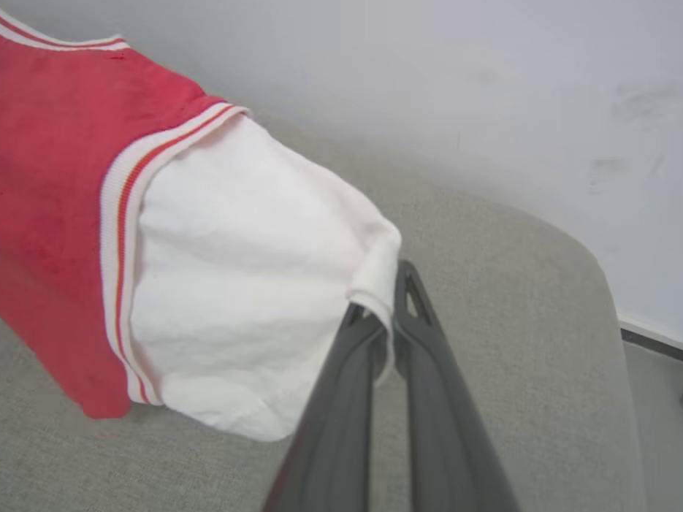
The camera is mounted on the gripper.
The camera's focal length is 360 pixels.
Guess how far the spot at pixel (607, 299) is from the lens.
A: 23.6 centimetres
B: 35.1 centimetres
B
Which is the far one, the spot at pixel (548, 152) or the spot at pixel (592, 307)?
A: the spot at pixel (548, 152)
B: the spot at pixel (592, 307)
A
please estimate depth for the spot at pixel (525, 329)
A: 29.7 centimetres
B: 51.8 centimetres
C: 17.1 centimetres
A
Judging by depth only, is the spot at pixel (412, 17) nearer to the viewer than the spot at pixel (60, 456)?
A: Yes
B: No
B
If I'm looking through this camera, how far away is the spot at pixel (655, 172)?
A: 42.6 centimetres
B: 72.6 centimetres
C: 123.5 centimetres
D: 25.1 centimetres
A
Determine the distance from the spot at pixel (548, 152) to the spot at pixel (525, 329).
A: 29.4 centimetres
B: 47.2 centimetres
A
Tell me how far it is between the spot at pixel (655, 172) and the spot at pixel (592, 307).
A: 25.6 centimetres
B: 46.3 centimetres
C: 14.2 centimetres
A
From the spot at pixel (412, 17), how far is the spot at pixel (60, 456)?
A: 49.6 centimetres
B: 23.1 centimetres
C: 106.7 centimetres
A
